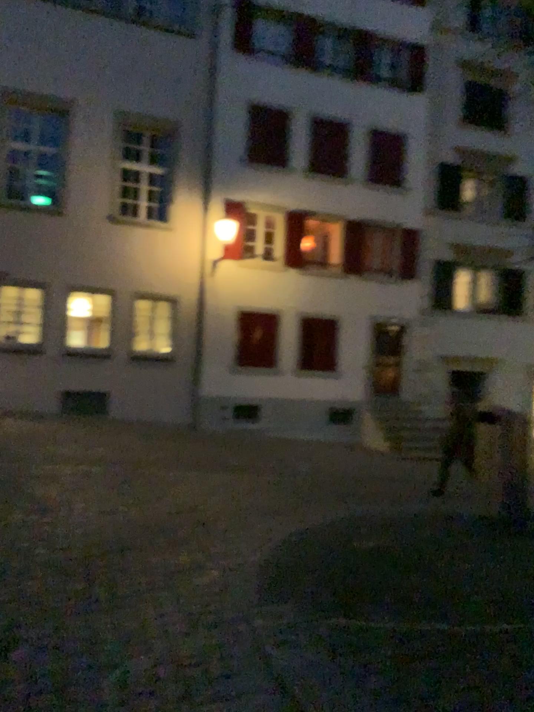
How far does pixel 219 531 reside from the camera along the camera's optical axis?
15.9 feet

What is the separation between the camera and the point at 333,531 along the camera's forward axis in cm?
477

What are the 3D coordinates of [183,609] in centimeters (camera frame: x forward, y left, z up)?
(328, 45, -143)

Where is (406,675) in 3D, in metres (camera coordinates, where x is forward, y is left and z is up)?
(2.48, -0.58, -1.36)

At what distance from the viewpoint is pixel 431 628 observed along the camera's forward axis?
3.04 metres

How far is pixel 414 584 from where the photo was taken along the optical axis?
377cm

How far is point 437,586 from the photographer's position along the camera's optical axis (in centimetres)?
374

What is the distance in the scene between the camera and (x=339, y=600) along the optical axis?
3.37m

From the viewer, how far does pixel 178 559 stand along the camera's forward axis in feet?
13.6

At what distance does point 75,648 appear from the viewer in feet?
8.97

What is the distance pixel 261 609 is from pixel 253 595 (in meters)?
0.25

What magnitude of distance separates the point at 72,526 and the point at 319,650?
2.59 meters

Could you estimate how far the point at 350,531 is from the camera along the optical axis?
484 cm

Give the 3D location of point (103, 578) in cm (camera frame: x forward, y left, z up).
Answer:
(364, 99, -140)
